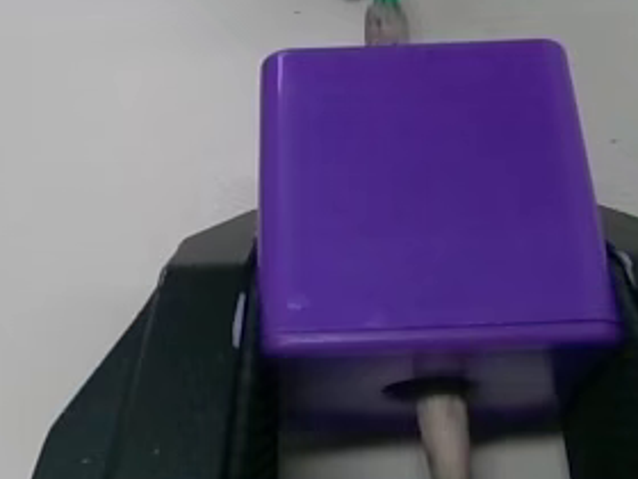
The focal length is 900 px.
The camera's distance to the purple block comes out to 75 mm.
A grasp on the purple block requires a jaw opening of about 29 mm.
